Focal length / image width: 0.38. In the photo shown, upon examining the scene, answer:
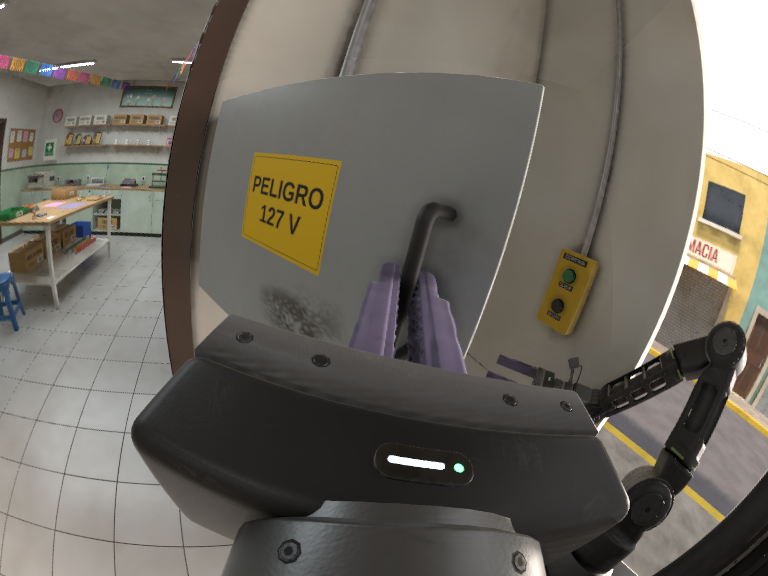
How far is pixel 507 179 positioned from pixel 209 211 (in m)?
0.393

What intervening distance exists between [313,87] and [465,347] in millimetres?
262

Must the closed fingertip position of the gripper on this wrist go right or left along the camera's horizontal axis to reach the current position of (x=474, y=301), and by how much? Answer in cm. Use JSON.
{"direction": "right", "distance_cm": 4.4}

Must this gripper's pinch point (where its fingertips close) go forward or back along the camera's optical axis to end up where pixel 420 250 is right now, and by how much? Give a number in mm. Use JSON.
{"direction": "back", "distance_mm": 32}

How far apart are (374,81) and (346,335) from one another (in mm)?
211

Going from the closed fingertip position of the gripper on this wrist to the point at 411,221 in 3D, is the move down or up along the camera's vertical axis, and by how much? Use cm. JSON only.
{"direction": "up", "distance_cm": 4.3}

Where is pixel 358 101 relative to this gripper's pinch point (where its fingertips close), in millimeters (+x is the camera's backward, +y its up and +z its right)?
(-16, 148, -34)

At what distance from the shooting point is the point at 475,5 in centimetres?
50.5

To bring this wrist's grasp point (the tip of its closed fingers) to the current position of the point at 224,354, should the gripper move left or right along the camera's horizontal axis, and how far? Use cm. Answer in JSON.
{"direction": "left", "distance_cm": 5.0}

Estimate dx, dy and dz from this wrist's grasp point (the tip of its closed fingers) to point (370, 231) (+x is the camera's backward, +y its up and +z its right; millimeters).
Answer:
(-29, 40, -23)

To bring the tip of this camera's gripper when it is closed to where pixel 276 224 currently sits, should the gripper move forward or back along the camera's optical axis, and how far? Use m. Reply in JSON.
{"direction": "forward", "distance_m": 0.089}

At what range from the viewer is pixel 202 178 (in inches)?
17.67

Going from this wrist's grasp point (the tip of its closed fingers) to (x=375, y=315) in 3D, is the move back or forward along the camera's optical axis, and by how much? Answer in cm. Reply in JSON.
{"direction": "back", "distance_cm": 7.0}

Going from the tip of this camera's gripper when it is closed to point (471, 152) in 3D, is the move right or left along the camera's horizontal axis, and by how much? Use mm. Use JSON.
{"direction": "right", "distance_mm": 42}

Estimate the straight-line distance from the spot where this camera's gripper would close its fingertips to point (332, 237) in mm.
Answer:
85

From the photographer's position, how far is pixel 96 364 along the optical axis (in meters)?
1.308

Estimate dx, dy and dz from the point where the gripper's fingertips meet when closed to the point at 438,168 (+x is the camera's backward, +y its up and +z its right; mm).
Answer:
(8, 76, 22)

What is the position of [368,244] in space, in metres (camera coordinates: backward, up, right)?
(-0.217, 0.033, -0.012)

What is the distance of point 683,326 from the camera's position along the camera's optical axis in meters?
4.569

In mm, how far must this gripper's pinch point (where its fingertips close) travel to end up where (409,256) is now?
33
